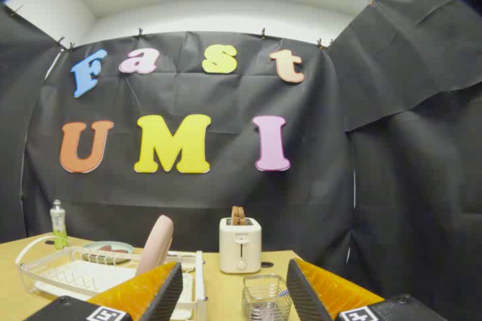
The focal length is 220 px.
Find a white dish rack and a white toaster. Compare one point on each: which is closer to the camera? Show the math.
White dish rack: pixel (72, 271), depth ~ 38.7 cm
White toaster: pixel (240, 245), depth ~ 55.6 cm
Depths: 38.7 < 55.6
Closer to the camera: white dish rack
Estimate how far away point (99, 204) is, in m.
0.845
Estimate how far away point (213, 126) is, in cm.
95.4
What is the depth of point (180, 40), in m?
0.952
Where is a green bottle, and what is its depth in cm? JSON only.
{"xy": [58, 224], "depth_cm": 57.0}
